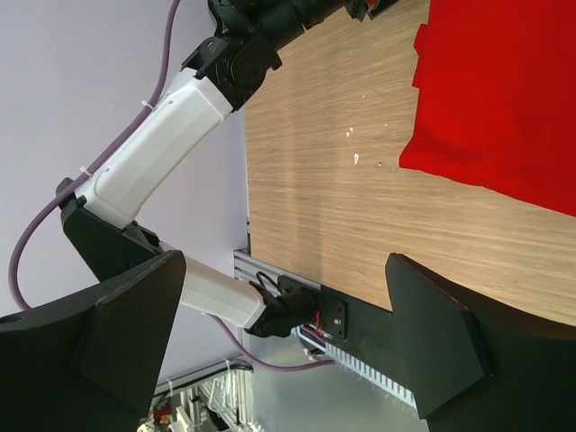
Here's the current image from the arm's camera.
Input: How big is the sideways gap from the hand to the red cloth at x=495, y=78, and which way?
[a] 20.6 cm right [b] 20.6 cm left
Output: a
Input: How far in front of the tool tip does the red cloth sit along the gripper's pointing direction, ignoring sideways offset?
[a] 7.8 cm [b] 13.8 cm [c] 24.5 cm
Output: c
